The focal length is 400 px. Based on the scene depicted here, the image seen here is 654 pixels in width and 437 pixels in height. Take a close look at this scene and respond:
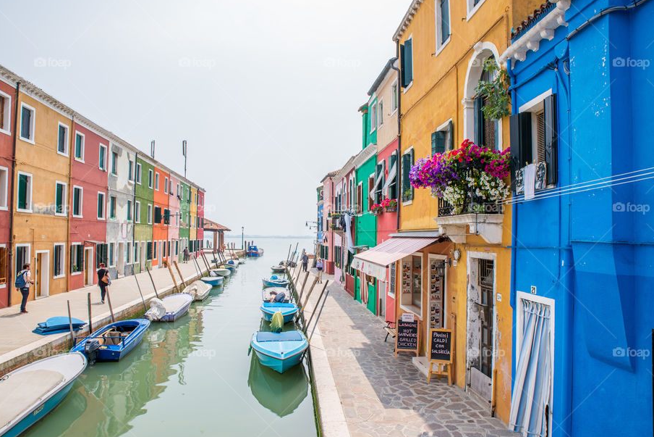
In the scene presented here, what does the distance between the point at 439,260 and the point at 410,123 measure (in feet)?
13.7

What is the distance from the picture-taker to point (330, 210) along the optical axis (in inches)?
1211

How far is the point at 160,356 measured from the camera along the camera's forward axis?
1290 cm

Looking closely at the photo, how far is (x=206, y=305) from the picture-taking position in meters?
22.1

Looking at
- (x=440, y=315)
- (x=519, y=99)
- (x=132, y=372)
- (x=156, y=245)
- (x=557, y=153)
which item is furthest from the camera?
(x=156, y=245)

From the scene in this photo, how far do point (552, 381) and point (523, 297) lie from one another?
118cm

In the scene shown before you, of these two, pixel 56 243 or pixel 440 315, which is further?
pixel 56 243

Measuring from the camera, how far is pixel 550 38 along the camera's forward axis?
519cm

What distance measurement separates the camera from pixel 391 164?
43.7 ft

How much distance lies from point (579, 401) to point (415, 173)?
4172 millimetres

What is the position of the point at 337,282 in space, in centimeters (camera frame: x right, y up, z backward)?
(70, -420, -2565)

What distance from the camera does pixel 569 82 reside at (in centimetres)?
485

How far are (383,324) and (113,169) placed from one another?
2070 centimetres

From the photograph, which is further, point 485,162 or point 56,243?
point 56,243

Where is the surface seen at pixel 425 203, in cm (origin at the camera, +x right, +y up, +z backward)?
(246, 38, -984)

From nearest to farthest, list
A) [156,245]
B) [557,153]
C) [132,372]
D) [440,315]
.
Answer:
[557,153] < [440,315] < [132,372] < [156,245]

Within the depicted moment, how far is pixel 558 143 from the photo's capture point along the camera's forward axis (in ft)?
16.6

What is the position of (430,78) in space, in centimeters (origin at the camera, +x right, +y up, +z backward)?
(253, 340, -966)

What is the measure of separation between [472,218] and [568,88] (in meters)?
2.20

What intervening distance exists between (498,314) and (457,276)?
1646 millimetres

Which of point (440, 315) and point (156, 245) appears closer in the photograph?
point (440, 315)

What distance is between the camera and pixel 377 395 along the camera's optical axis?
7.57m

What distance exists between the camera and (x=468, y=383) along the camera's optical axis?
297 inches
